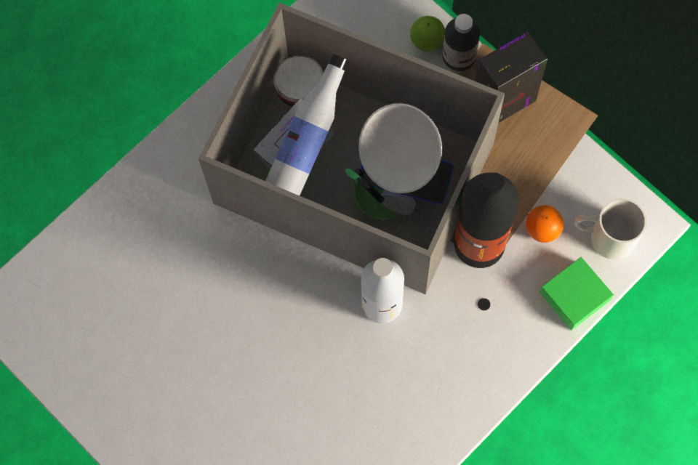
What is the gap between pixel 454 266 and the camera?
239.5 cm

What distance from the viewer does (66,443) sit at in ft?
10.01

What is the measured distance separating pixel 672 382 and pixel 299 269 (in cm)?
107.0

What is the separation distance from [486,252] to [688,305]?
0.98m

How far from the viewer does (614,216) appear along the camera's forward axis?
2.40m

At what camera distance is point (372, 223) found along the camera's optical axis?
2.42 metres

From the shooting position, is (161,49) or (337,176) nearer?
(337,176)

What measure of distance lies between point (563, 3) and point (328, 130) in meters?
0.84

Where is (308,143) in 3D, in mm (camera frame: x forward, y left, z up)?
(2234, 64, 142)

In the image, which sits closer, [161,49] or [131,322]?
[131,322]

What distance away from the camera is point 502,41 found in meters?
3.26

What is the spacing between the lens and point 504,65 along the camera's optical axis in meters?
2.31

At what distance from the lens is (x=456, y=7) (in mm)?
3315

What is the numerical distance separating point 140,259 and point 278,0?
3.767ft

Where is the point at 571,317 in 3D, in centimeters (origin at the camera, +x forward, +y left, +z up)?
(232.6, -36.9, -14.0)

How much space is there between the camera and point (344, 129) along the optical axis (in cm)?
247.1

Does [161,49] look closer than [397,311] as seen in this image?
No
